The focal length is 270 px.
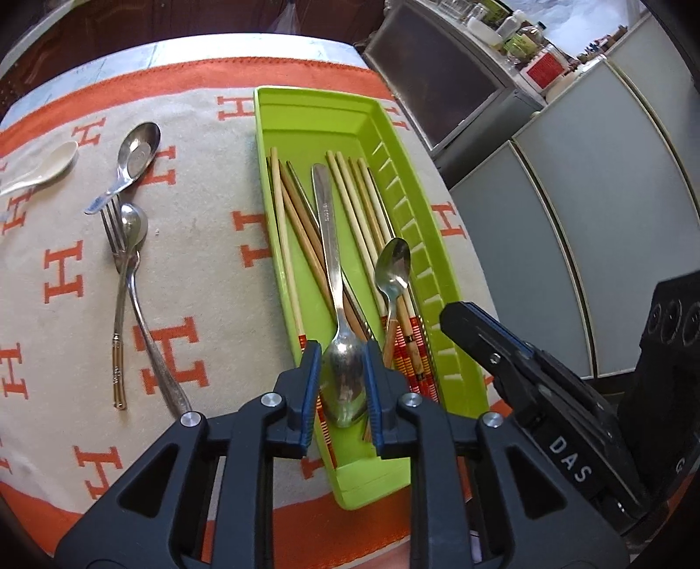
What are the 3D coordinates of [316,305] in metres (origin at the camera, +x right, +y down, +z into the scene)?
(-0.018, 0.021, 0.182)

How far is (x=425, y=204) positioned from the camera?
0.189m

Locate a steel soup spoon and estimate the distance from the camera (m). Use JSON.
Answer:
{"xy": [138, 151], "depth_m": 0.164}

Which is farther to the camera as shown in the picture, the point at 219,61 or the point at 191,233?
the point at 219,61

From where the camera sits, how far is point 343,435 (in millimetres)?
159

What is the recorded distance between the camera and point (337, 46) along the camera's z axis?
33.2cm

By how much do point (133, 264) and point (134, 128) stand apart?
5.69 inches

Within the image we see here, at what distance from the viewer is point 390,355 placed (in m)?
0.174

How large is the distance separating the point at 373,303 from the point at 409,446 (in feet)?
0.442

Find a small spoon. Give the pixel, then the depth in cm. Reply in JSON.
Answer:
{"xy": [394, 267], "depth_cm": 19.2}

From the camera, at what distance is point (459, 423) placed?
0.069 m

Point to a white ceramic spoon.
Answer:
[40,169]

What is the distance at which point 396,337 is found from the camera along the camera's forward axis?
0.617 ft

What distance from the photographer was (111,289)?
0.437ft

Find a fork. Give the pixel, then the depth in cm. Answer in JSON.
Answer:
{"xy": [120, 258], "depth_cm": 13.9}

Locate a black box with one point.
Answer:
[674,342]

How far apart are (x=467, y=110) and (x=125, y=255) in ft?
2.320

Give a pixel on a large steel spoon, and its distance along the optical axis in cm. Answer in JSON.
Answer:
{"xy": [328, 228], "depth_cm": 19.5}

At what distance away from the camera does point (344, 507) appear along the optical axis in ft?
0.340

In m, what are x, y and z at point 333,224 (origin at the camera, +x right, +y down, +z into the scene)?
(-0.007, -0.038, 0.197)

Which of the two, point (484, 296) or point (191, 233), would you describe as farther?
point (484, 296)

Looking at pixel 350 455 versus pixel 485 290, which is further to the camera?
pixel 485 290

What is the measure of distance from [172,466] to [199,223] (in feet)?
0.527
